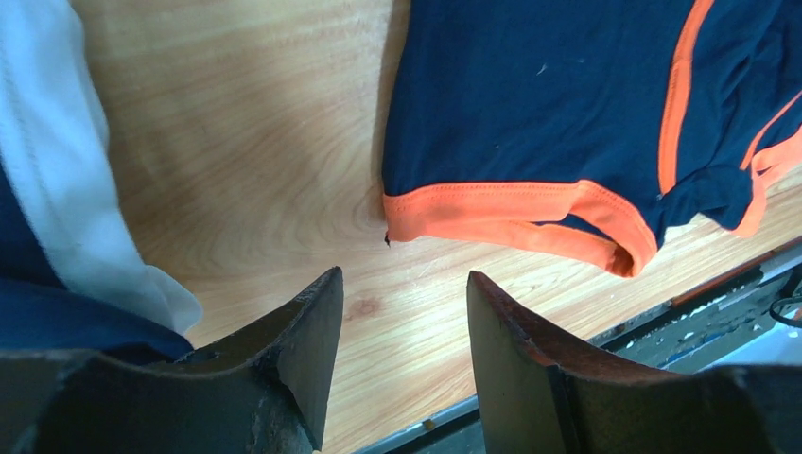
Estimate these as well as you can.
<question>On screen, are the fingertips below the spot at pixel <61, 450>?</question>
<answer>no</answer>
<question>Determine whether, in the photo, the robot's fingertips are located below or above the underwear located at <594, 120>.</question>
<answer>below</answer>
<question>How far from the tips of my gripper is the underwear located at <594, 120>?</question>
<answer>~10.1 centimetres</answer>
